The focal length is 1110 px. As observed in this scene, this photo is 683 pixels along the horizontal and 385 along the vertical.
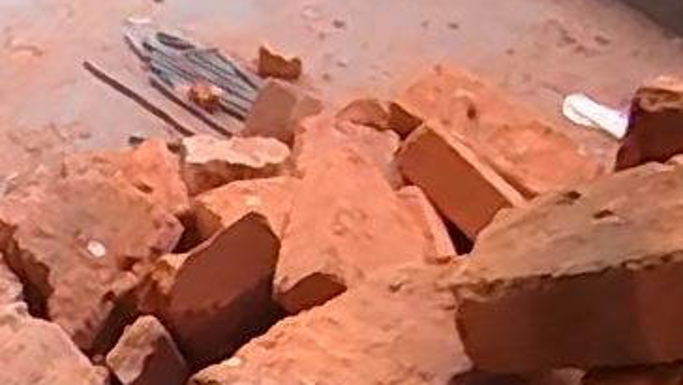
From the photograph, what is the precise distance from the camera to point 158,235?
89.8 cm

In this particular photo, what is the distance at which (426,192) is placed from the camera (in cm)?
98.9

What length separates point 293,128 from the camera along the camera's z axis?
1092mm

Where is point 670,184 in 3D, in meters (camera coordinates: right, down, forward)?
(0.145, -0.003, 0.519)

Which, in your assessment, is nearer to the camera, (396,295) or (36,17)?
(396,295)

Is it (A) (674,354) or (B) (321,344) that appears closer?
(A) (674,354)

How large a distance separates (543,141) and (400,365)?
588mm

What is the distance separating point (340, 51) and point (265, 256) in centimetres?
59.0

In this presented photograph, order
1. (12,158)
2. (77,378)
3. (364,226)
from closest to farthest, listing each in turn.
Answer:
1. (364,226)
2. (77,378)
3. (12,158)

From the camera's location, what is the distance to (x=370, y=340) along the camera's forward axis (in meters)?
0.559

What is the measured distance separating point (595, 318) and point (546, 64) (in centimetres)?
89.5

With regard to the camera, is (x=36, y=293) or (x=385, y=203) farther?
(x=36, y=293)

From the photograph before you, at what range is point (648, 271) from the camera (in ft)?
1.532

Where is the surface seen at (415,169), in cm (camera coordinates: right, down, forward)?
(6.4, -2.0, 99.6)

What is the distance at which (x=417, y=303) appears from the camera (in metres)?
0.599

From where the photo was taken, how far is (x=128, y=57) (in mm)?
1223

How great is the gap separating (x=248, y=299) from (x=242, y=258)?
0.126ft

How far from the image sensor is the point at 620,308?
0.478m

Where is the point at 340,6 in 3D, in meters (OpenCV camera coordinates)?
(-0.002, -0.229, 1.385)

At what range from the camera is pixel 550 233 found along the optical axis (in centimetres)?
52.7

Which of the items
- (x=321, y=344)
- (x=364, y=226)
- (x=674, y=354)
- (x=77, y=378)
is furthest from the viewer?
(x=77, y=378)

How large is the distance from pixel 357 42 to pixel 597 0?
317 millimetres

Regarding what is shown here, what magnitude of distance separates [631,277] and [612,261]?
0.54 inches
